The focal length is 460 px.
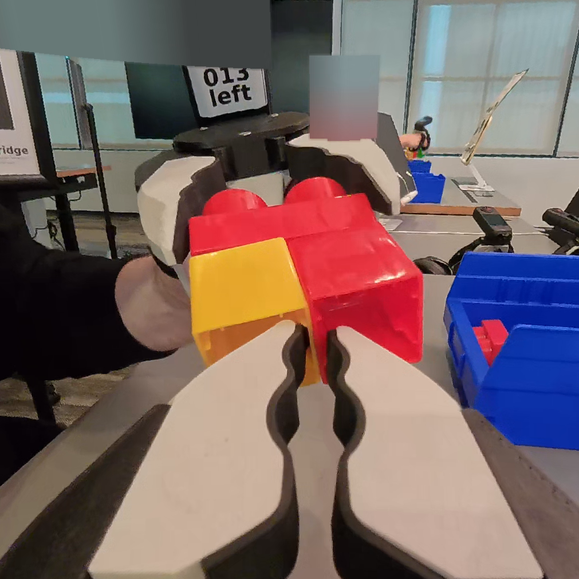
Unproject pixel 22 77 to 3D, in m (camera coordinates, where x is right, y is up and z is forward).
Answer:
(-0.411, 0.318, 0.803)

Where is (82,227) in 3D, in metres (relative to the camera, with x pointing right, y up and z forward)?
(-2.134, 0.585, 5.107)

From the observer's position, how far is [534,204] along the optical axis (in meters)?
4.913

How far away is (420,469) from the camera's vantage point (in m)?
0.076

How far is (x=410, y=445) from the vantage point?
8.1 cm

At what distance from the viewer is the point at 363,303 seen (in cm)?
12.4

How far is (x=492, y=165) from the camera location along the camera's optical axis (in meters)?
4.951

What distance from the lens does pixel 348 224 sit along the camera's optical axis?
0.149 m

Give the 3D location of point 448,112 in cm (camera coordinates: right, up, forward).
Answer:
(164.3, 173.2, 491.9)

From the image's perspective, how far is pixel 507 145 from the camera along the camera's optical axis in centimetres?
490.4

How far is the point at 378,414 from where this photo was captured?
0.294 ft

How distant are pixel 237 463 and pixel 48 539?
0.099 ft

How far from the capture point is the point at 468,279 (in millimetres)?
485
